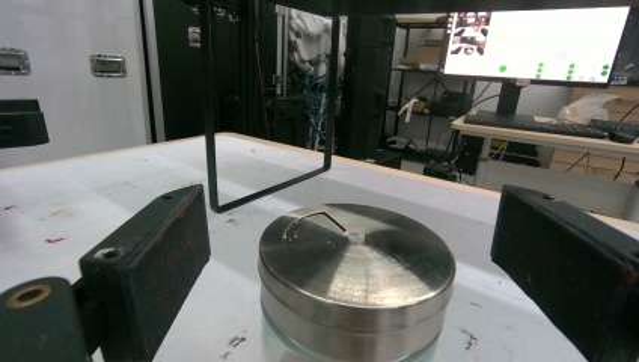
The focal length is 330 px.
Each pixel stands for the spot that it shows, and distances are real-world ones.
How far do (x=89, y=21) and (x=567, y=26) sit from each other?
2026mm

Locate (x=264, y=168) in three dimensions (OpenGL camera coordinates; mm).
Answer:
(-78, 17, -469)

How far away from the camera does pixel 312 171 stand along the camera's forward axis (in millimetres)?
457

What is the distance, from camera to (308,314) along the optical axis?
0.217 feet

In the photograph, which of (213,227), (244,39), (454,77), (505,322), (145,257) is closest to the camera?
(145,257)

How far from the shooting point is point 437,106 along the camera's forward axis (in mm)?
2802

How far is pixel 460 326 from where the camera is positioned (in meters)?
0.195

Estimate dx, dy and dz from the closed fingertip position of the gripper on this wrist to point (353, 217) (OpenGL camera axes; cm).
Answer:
(0.1, -0.5, 1.5)

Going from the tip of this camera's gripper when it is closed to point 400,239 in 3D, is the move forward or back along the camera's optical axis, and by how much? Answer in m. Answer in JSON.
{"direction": "back", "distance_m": 0.025}

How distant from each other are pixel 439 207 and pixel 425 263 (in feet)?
1.023

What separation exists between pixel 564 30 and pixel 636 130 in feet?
1.414

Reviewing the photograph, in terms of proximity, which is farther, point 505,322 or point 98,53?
point 98,53

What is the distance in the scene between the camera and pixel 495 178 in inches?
59.54

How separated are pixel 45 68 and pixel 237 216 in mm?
1675

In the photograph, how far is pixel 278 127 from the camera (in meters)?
2.037

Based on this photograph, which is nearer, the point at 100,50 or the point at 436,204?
the point at 436,204

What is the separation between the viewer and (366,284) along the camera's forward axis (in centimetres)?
6.9

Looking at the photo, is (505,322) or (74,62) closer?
(505,322)

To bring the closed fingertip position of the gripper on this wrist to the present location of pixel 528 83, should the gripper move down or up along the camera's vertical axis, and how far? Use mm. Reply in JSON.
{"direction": "up", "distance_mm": 388}

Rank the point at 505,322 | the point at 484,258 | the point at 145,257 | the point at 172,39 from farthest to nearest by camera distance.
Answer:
the point at 172,39
the point at 484,258
the point at 505,322
the point at 145,257

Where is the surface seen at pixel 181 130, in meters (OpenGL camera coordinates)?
(-0.817, 0.293, -1.938)

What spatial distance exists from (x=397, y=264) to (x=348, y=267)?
1.2 centimetres

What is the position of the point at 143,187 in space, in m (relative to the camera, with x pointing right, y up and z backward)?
(-0.201, -0.009, -0.374)

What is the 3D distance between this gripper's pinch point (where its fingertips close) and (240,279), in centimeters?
14.5

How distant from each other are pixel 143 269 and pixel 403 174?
0.445 meters

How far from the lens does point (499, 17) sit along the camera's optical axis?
129.4 centimetres

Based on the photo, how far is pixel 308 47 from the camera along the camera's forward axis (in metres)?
2.694
